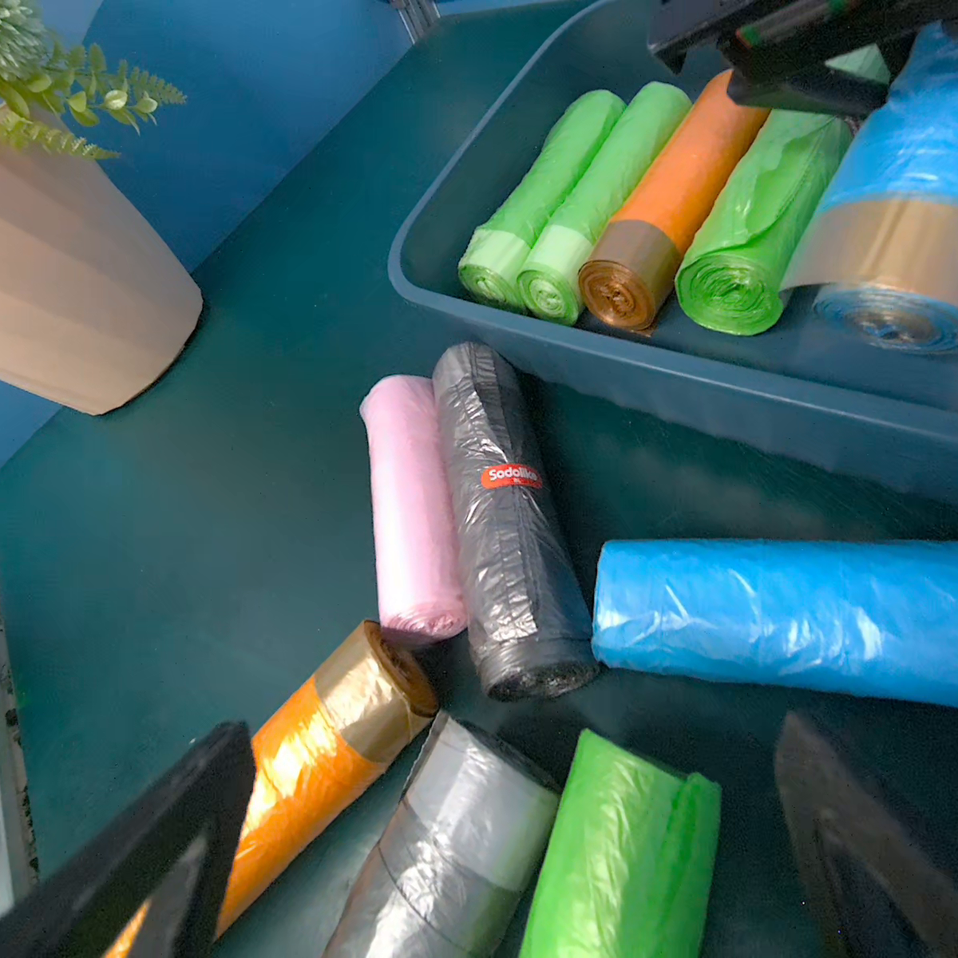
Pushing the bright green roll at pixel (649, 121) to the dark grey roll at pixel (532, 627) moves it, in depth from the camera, closer
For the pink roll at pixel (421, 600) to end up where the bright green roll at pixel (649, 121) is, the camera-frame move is 12.1cm right, 23.8cm up and 8.7cm forward.
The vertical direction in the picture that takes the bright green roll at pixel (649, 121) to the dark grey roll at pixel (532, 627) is down.
